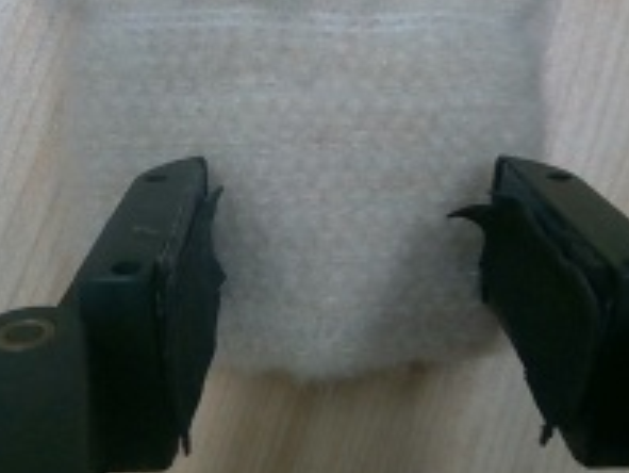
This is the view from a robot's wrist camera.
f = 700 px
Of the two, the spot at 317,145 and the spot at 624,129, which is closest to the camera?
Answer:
The spot at 317,145 is nearer.
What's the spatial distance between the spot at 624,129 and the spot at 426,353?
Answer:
Straight line: 57 millimeters.
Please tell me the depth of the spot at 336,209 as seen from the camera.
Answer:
99 millimeters.
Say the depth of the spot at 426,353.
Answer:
Roughly 106 millimeters from the viewpoint.
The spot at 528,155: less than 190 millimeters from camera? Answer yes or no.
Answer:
Yes.
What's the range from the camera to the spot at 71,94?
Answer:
It's 109 millimeters away.
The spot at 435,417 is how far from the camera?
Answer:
123 millimeters.
